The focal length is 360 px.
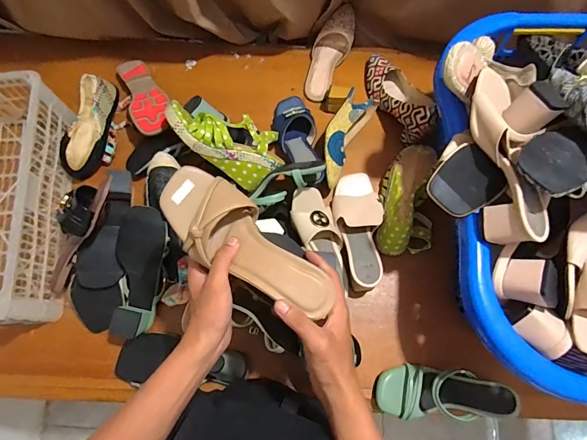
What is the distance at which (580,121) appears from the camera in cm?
46.0

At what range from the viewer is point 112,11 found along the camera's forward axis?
0.73 meters

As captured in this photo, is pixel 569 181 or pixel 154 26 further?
pixel 154 26

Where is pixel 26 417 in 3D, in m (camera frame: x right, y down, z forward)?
(-0.847, 0.627, 1.152)

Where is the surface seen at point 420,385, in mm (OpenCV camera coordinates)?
(216, 281, 618)

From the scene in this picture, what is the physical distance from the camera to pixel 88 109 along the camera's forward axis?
0.72 m

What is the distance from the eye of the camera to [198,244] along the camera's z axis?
398mm

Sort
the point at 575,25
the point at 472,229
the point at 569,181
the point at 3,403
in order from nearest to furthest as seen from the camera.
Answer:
the point at 569,181 < the point at 472,229 < the point at 575,25 < the point at 3,403

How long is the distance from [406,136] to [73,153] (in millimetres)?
680

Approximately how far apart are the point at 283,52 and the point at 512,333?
28.76 inches

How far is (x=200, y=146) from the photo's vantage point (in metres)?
0.66

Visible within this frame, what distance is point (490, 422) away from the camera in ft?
4.21

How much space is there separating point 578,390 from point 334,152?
0.50 m

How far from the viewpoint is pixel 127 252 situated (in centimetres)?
65.1

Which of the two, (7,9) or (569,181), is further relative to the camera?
(7,9)

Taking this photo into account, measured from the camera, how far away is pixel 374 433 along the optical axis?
1.210ft

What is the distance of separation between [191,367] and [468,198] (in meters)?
0.41

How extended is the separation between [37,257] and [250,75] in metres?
0.58

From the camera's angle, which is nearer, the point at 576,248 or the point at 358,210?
the point at 576,248

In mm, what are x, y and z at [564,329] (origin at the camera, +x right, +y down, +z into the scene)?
(342, 138, 458)

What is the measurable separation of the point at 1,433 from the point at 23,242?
0.85 meters

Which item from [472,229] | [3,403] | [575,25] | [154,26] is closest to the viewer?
[472,229]

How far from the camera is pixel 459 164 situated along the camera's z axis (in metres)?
0.50
